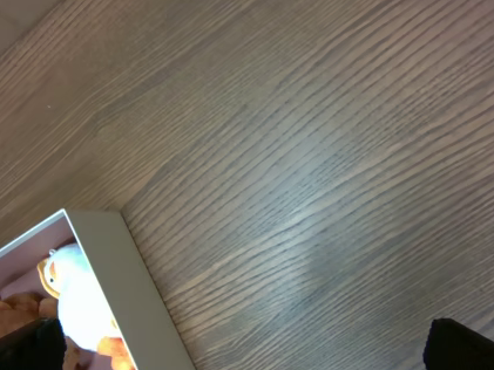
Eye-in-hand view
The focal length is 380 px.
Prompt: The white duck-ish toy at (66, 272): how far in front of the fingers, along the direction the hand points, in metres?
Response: 0.226 metres.

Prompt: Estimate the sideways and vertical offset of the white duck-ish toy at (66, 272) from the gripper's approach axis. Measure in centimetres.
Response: Move the gripper 16.5 centimetres left and 14.0 centimetres down.

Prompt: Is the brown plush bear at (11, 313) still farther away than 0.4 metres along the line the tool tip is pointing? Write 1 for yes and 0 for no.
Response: 0

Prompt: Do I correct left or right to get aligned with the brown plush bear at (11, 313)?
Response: Left.

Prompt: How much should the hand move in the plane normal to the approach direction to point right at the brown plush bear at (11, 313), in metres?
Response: The in-plane displacement from the gripper axis to the brown plush bear at (11, 313) amounts to 0.221 metres left and 0.179 metres down.

